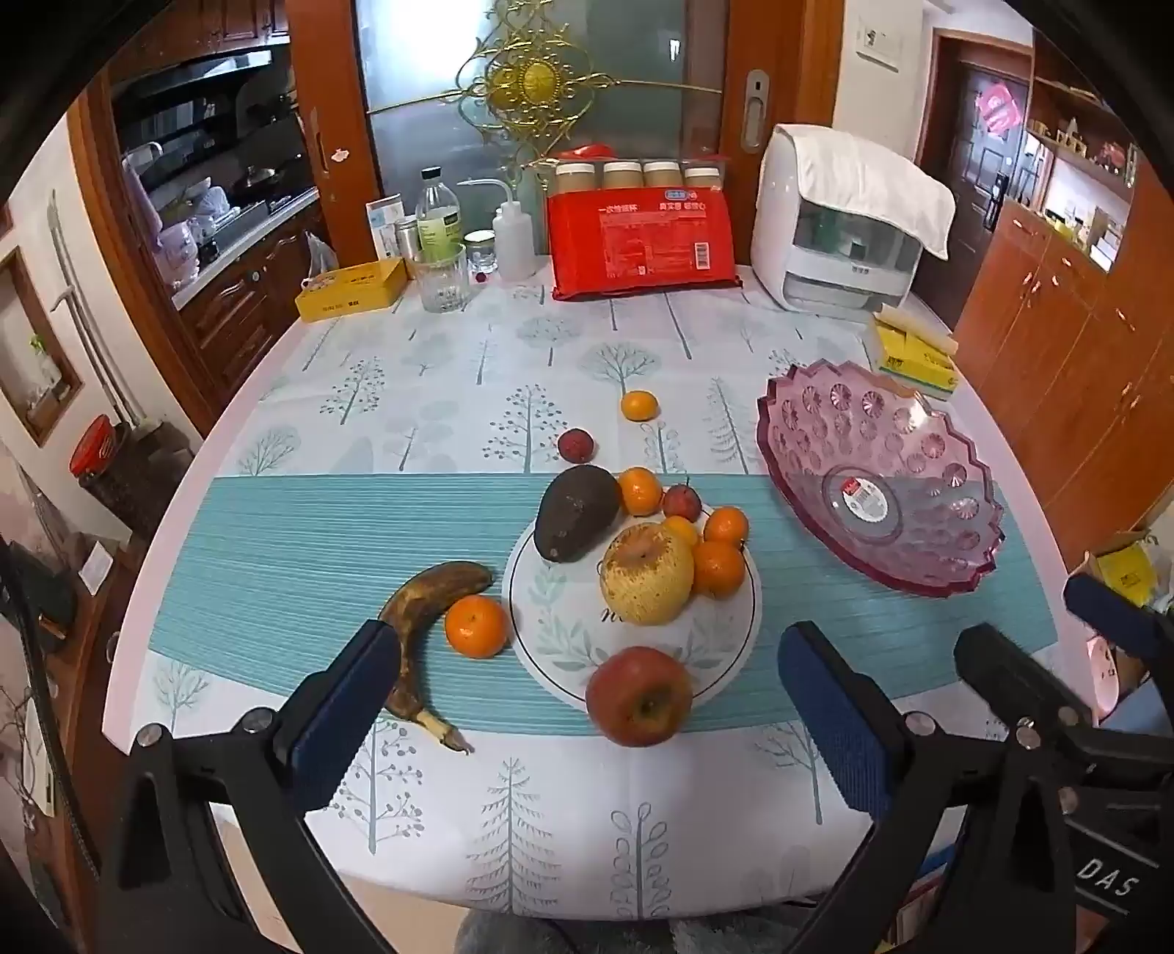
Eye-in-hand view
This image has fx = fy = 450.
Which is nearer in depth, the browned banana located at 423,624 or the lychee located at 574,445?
the browned banana

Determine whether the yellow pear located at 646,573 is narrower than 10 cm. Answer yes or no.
yes

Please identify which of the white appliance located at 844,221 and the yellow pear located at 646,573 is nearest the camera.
the yellow pear

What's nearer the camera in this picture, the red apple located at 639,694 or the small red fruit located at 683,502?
the red apple

